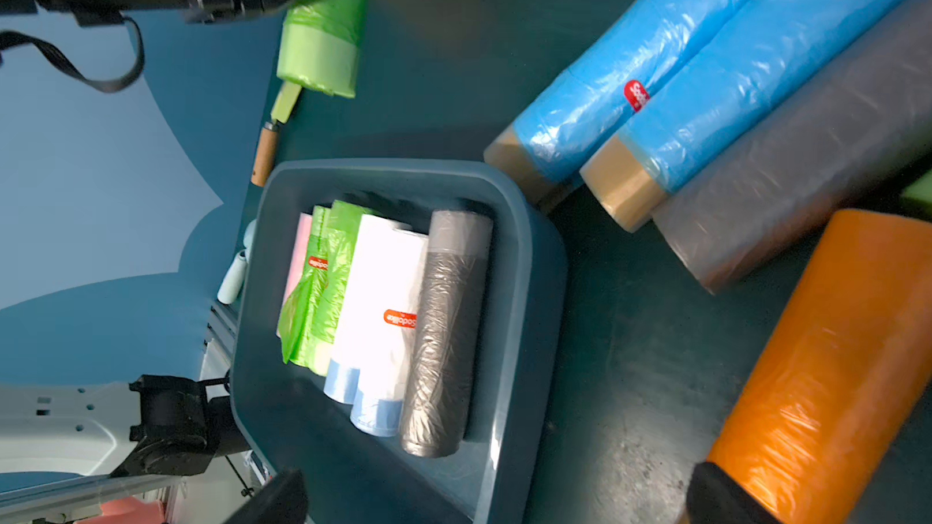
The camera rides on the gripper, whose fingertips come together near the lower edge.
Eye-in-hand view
the green roll at 297,311 distance from fingertips ... 33.3 centimetres
the orange roll at 897,275 distance from fingertips ... 14.8 centimetres
the dark grey roll at 855,148 distance from fingertips ... 16.8 centimetres
